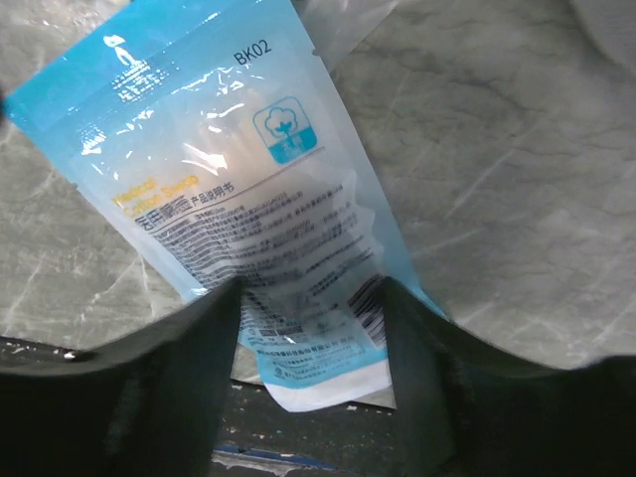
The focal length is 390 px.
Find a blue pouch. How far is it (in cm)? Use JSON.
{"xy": [195, 118], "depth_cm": 11.1}
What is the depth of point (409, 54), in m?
0.108
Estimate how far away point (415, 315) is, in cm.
10.0
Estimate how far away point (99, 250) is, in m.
0.149
